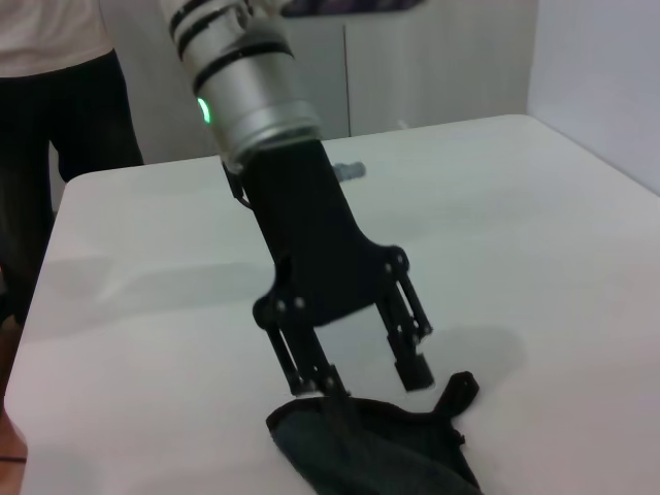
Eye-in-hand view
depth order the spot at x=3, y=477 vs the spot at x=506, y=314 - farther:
The spot at x=3, y=477
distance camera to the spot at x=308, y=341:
30 cm
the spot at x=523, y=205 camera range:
61 cm
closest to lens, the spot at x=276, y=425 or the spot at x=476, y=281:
The spot at x=276, y=425
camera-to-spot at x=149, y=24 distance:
151 cm
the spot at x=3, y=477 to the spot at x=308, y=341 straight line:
135 cm
